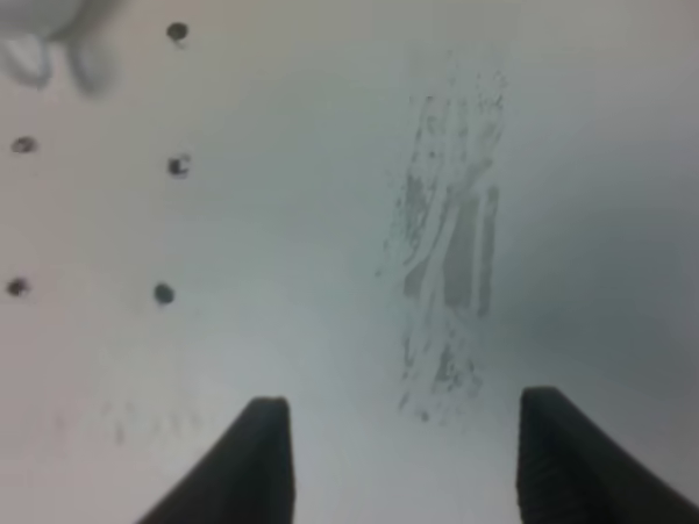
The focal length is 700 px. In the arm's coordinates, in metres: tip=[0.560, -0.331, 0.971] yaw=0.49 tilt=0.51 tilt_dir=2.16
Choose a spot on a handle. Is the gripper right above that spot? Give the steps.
Handle: at (25, 54)
Going straight down, the gripper lands at: (406, 365)
Offset right in the picture ≈ -0.196 m
Offset up in the picture ≈ 0.161 m
Picture right, in the arm's axes = (cos(yaw), sin(yaw)) = (cos(0.49), sin(0.49)) = (0.882, 0.471)
Picture up, in the arm's axes = (-sin(yaw), cos(yaw)) = (-0.471, 0.882)
Move = offset right * picture right + offset up * picture up = -0.196 * (0.882, 0.471) + 0.161 * (-0.471, 0.882) = (-0.249, 0.050) m
Goal = tip + move = (0.560, -0.331) + (-0.249, 0.050) = (0.311, -0.281) m
Distance to move = sqrt((-0.249)^2 + 0.050^2) = 0.254 m
Lined up (within 0.02 m)? 0.254 >= 0.02, so no
